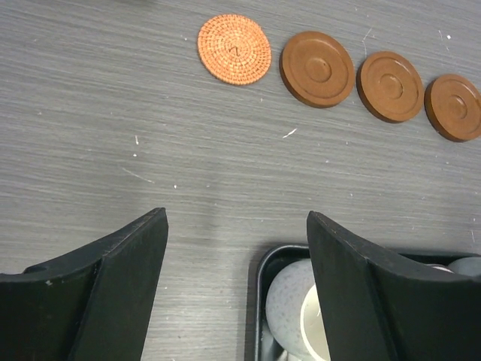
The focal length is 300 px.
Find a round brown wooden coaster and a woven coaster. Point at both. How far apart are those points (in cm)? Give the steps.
Round brown wooden coaster: at (316, 68), depth ≈ 39.9 cm
Woven coaster: at (234, 48), depth ≈ 37.2 cm
Offset in the image plane ≈ 11.2 cm
Depth offset = 39.9 − 37.2 = 2.7 cm
Distance = √(offset in the image plane² + depth offset²) = √(11.2² + 2.7²) = 11.5 cm
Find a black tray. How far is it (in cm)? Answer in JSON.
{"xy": [281, 256], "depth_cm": 33.5}
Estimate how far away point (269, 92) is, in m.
0.380
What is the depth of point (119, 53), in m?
0.339
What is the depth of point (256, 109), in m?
0.371
